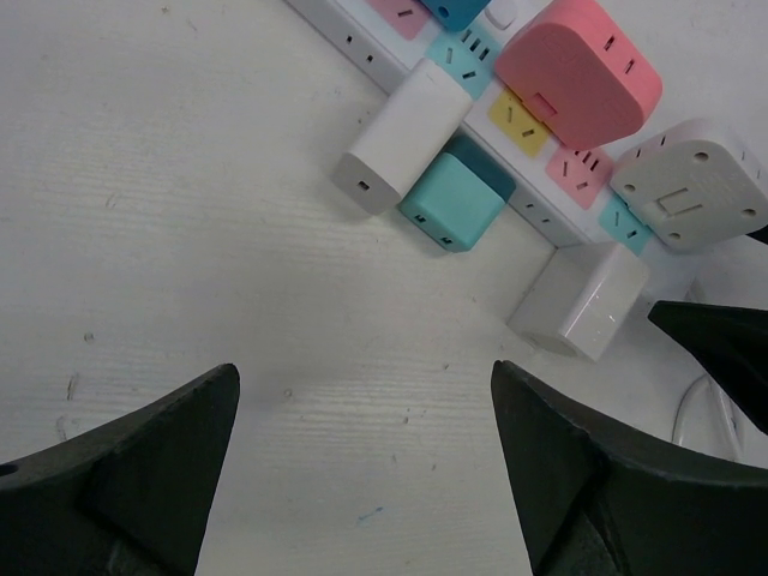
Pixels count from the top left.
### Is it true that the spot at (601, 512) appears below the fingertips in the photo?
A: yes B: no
A

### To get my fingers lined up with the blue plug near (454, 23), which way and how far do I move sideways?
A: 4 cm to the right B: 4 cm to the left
A

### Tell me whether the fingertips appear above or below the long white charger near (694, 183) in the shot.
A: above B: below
B

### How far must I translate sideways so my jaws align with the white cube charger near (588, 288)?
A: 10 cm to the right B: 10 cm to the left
A

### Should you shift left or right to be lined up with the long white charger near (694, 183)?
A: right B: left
A

